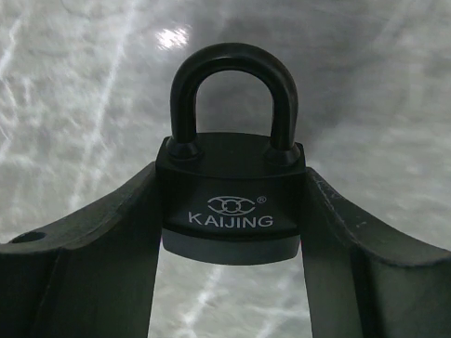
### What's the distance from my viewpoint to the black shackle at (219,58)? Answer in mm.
I'd estimate 108 mm.

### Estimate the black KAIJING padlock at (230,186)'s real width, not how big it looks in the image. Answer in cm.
Roughly 5.2 cm.

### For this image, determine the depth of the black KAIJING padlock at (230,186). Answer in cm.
I'd estimate 12.1 cm.

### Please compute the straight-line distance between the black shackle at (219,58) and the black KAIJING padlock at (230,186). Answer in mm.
Estimated: 42 mm.

